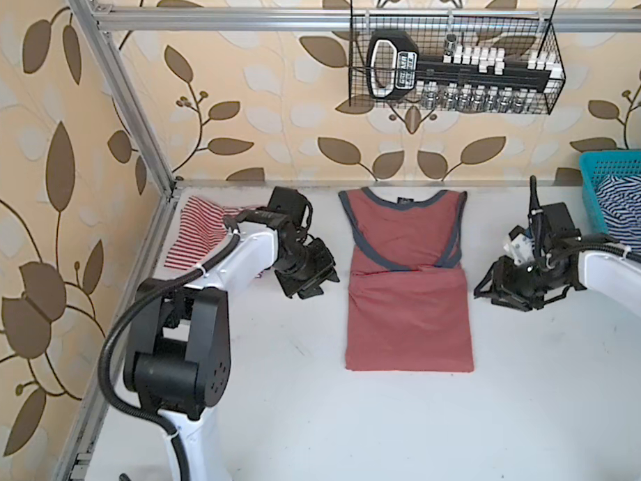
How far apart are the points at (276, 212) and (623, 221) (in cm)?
74.6
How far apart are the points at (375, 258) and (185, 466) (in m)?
0.583
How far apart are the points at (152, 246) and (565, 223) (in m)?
0.892
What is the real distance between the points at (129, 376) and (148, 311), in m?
0.069
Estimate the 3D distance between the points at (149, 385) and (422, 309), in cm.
56.7
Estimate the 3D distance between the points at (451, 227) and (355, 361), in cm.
38.5
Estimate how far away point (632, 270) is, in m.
0.623
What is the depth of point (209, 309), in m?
0.519
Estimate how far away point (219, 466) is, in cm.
64.4
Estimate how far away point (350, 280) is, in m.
1.056
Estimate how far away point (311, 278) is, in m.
0.868
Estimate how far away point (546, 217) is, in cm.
80.3
